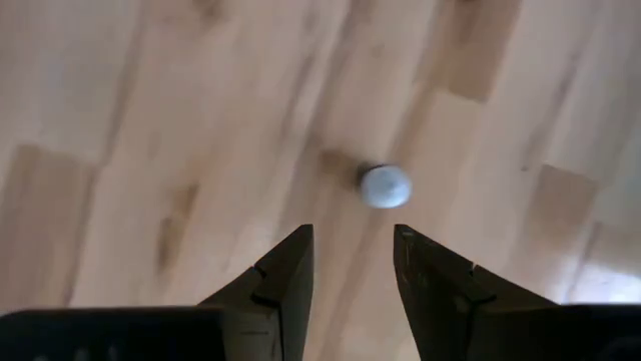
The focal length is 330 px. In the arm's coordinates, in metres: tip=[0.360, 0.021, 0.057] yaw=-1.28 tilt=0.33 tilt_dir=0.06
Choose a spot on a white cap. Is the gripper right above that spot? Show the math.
White cap: at (386, 184)
Going straight down, the gripper lands at: (334, 210)
Gap right in the picture ≈ 0.018 m
Gap up in the picture ≈ 0.016 m
Picture right, in the arm's axes = (cos(yaw), sin(yaw)) = (cos(-1.28), sin(-1.28)) = (0.287, -0.958)
Picture up, in the arm's axes = (-sin(yaw), cos(yaw)) = (0.958, 0.287)
Move = gap right × picture right + gap up × picture up = 0.018 × (0.287, -0.958) + 0.016 × (0.958, 0.287) = (0.020, -0.013) m
New position = tip + move = (0.360, 0.021) + (0.020, -0.013) = (0.380, 0.008) m
Length of the move = √(0.020² + (-0.013)²) = 0.024 m
Lined up (within 0.02 m)? 0.024 ≥ 0.02, so no
